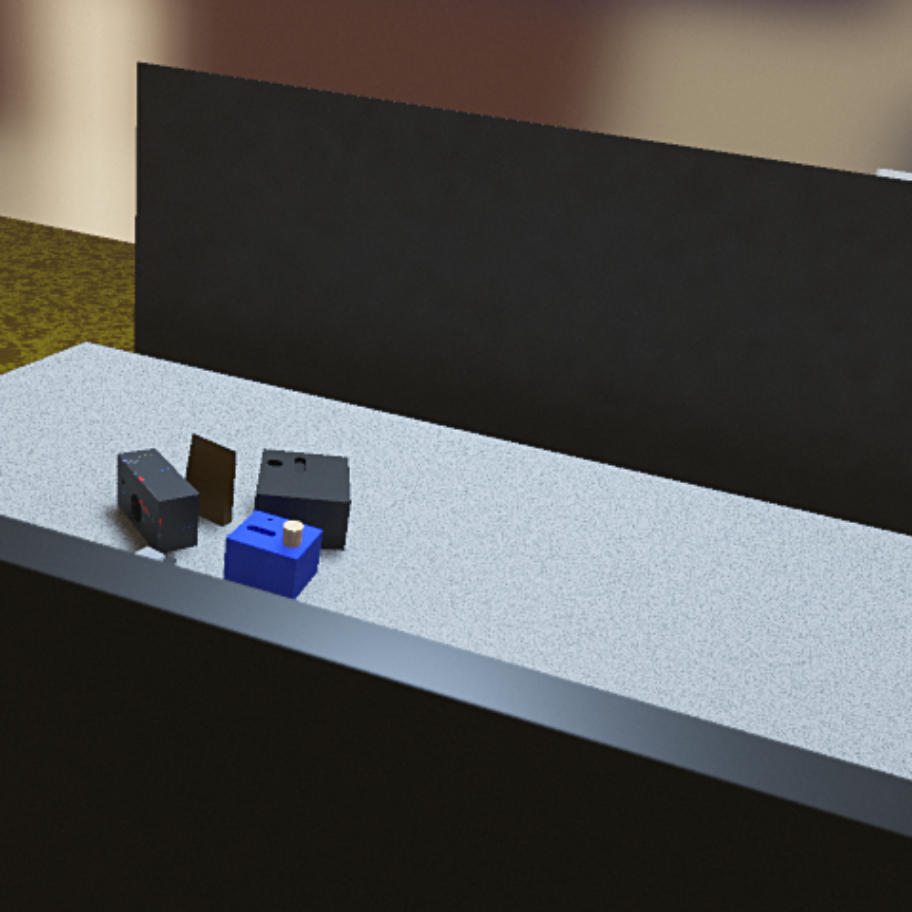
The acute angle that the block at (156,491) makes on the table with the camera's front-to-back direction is 46 deg.
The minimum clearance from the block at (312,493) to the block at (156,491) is 5 centimetres.
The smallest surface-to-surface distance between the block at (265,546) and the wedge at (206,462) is 5 centimetres.
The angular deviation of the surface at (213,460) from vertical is 10 deg.
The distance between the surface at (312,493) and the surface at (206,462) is 12 centimetres.
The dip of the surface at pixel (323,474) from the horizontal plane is 0 deg.
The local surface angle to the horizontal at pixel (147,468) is 1 deg.
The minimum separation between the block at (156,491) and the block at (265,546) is 5 centimetres.
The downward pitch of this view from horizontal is 23 deg.
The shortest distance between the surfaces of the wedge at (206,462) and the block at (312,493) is 2 centimetres.
